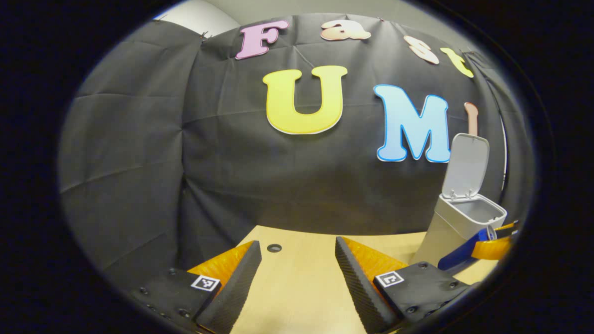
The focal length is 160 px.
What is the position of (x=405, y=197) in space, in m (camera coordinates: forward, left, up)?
(0.556, -0.462, -0.145)

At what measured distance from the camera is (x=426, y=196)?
53.0 centimetres

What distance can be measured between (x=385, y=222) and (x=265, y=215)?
55.9 cm

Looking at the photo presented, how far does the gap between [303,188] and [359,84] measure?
0.554 metres

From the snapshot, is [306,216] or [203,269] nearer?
[203,269]

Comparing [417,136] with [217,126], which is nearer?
[417,136]

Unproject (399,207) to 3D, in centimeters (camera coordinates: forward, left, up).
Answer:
(56.8, -44.4, -19.7)

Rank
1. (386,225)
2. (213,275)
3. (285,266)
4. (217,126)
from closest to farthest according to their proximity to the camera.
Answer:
(213,275), (285,266), (386,225), (217,126)

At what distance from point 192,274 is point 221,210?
79.3 cm

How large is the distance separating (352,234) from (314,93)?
717 mm

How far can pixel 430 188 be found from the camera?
520mm

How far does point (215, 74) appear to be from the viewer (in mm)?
674

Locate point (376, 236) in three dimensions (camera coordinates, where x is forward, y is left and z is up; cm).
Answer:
(62.7, -38.3, -37.5)

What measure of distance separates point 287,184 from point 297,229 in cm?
25.0

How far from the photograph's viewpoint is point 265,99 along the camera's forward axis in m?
0.632

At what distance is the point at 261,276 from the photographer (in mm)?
409

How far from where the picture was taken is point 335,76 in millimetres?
556

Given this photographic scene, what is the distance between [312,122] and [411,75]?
56.1 centimetres

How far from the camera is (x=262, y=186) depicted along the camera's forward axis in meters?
0.683

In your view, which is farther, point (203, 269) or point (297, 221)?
point (297, 221)

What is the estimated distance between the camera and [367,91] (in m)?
0.540

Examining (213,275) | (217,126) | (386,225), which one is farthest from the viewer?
(217,126)

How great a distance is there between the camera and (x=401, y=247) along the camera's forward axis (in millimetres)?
509
